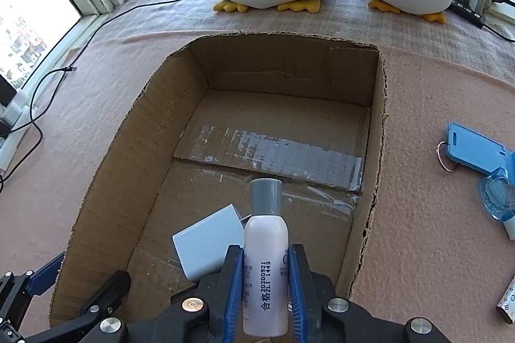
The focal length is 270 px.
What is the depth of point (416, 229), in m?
0.164
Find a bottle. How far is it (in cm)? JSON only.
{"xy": [264, 293], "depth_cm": 10.7}
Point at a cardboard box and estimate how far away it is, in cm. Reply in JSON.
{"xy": [233, 110], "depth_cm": 22.9}
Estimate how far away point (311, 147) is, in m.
0.198
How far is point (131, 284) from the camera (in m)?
0.183
